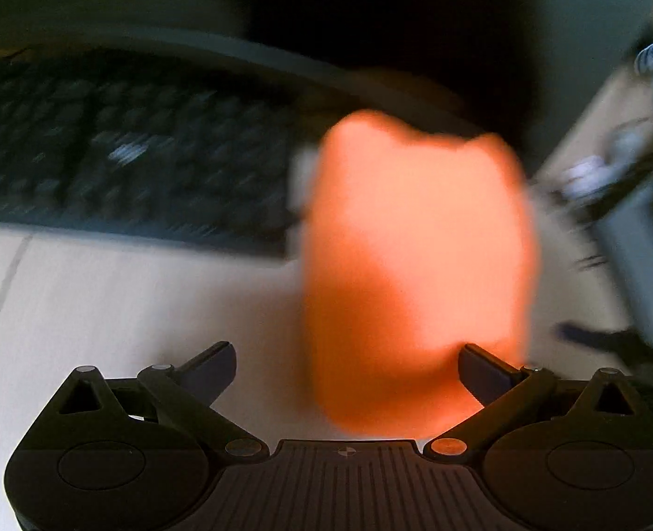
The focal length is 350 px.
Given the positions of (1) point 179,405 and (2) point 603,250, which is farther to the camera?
(2) point 603,250

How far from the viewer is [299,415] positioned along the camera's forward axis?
17.9cm

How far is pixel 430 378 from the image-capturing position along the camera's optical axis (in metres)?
0.129

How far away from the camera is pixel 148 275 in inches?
7.25

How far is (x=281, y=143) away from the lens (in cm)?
23.5

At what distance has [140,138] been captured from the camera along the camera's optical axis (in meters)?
0.186

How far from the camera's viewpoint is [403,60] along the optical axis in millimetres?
185

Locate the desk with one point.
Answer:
[111, 307]

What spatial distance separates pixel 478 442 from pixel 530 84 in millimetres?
246

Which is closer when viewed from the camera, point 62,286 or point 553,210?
point 62,286

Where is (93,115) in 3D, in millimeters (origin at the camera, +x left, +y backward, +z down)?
(155, -172, -98)

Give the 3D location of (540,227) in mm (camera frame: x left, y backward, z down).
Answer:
(-324, -447, -57)

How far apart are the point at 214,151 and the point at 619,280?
2.066ft

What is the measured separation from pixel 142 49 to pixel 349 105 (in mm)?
141

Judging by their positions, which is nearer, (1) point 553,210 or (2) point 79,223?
(2) point 79,223

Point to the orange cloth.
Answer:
(415,271)

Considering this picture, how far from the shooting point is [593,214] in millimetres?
505

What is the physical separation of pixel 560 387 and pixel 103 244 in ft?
0.768

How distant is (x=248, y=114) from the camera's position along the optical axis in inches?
8.96
